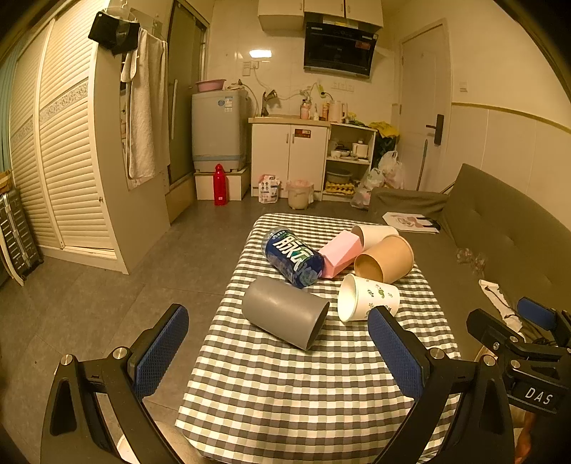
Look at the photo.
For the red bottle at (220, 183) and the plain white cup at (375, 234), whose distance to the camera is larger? The red bottle
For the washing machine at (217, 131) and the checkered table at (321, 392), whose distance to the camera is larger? The washing machine
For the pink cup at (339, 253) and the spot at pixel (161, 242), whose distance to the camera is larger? The spot at pixel (161, 242)
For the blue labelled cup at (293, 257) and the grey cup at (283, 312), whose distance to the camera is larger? The blue labelled cup
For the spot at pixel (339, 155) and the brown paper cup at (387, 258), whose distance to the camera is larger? The spot at pixel (339, 155)
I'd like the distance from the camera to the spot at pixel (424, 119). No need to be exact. About 138 centimetres
